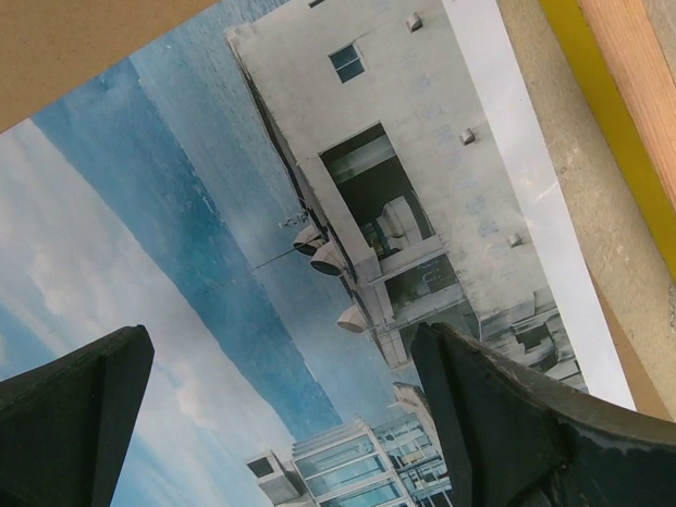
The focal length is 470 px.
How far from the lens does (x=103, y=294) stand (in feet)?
0.563

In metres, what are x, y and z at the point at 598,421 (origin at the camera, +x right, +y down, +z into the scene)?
(0.040, 0.026, 0.074)

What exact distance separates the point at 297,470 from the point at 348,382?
5.0 cm

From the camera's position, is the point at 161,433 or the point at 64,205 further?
the point at 161,433

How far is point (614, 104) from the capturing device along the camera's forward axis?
15.6 centimetres

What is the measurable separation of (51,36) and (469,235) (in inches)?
6.02

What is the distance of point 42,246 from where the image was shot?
0.539 ft

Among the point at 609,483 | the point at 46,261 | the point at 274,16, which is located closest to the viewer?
the point at 609,483

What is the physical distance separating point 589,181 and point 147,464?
209mm

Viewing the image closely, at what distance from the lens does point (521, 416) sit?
0.285ft

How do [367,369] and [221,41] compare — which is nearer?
[221,41]

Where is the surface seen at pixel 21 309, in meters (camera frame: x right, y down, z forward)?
(-0.123, 0.022, 0.173)

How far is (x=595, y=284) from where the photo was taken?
177 millimetres

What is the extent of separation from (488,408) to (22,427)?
9.2cm

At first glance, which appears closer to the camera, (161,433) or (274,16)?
(274,16)

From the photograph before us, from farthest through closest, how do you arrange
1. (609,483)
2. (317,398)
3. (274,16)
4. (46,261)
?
1. (317,398)
2. (46,261)
3. (274,16)
4. (609,483)

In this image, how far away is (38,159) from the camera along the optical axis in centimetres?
15.4

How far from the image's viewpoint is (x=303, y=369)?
18.5cm

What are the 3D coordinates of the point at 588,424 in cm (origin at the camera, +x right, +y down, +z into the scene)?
(3.8, 2.6, 7.3)

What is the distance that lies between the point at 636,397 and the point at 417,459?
3.58 inches

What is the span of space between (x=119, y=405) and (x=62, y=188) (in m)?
0.083

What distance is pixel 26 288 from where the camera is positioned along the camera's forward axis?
0.170m

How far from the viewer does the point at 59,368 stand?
9.9 centimetres
